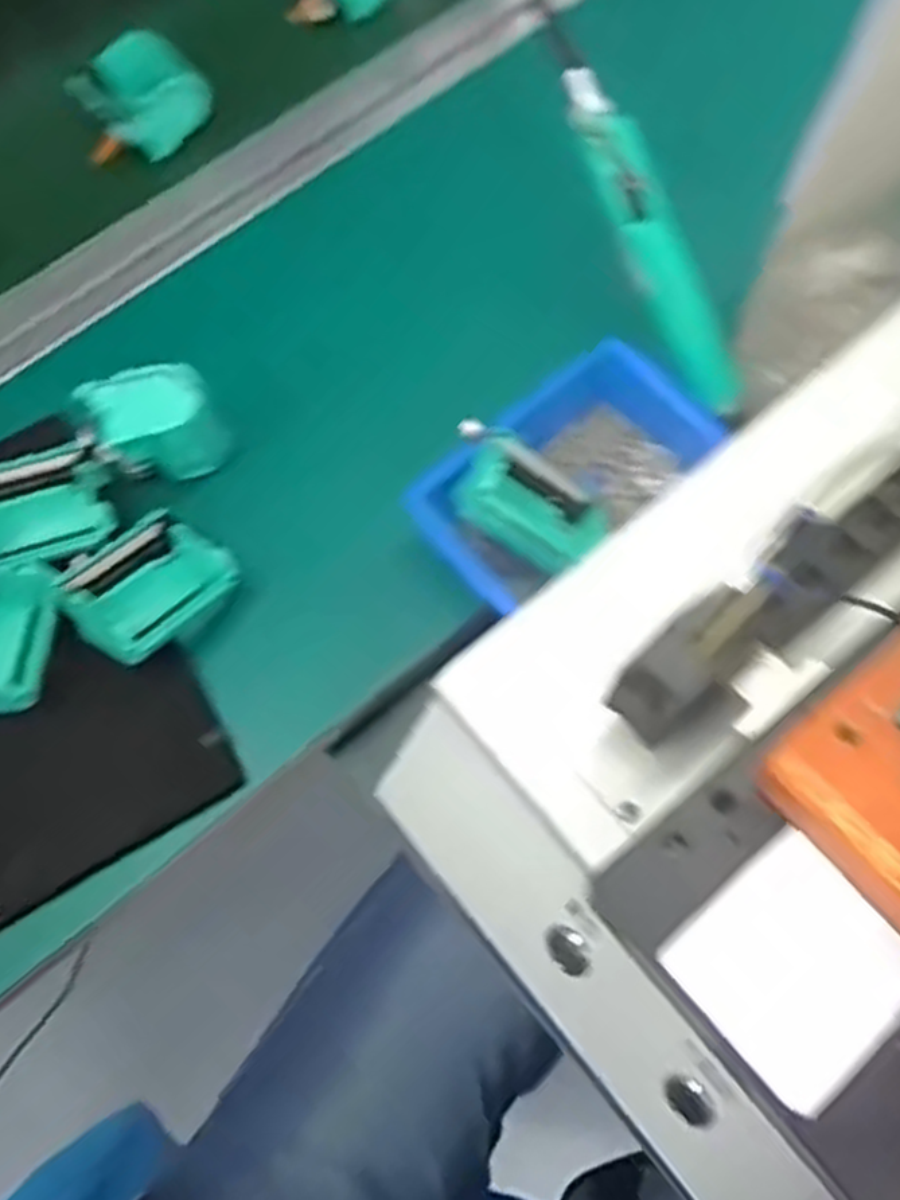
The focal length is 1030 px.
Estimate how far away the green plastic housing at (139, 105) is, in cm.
66.2
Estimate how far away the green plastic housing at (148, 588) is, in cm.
52.3
